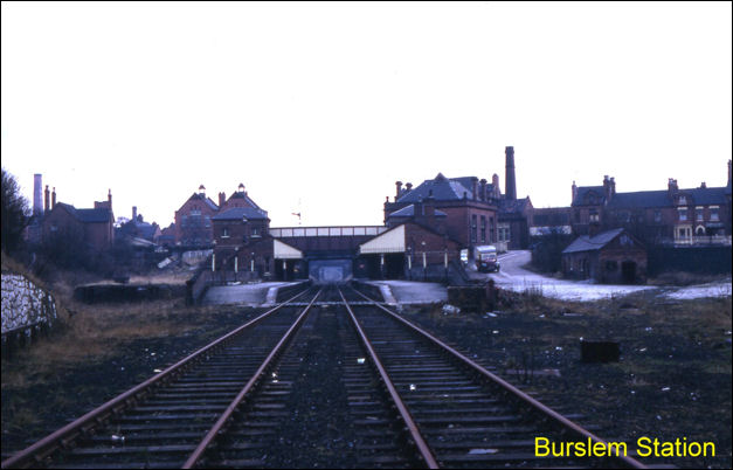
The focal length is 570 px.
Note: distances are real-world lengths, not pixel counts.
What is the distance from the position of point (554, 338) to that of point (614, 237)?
26.0m

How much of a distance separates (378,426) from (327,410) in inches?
37.4

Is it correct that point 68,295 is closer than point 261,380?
No

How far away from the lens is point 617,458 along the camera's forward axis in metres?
4.75

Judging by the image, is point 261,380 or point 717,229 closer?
point 261,380

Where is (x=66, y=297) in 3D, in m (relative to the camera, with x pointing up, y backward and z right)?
(-2.99, -27.00, -14.35)

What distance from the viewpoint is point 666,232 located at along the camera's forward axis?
6762cm

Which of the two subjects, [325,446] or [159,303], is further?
[159,303]

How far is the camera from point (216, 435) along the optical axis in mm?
5492

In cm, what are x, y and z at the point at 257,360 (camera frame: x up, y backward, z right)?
(-239, -1073, -206)

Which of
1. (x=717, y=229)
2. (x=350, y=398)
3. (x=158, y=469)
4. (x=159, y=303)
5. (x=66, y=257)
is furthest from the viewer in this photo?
(x=717, y=229)

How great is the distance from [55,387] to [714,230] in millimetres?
69216

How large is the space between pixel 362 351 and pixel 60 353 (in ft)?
20.8

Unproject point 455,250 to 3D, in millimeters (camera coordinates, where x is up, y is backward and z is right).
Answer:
(-1367, -48938, 7693)

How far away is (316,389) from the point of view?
809 cm

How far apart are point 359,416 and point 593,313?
14.9m

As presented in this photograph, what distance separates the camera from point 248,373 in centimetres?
936

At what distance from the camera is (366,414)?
260 inches

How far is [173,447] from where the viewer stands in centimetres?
532

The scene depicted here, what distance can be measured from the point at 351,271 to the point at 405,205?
44.1 feet

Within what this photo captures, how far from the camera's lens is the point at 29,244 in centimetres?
3900

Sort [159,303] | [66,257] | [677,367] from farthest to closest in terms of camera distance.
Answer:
[66,257]
[159,303]
[677,367]

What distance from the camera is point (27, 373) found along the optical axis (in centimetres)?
979
